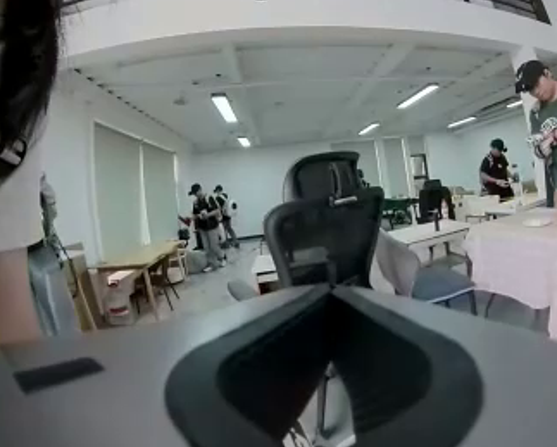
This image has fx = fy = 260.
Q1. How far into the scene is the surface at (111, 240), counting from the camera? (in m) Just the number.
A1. 3.73

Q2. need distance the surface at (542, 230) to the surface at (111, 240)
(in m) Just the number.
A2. 4.64

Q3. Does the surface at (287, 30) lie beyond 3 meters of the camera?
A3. No.

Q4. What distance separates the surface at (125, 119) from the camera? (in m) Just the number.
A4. 3.76

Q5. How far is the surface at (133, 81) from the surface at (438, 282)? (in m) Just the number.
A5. 3.82

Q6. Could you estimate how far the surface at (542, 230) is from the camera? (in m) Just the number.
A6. 0.84

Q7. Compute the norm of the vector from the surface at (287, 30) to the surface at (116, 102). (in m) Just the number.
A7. 3.01

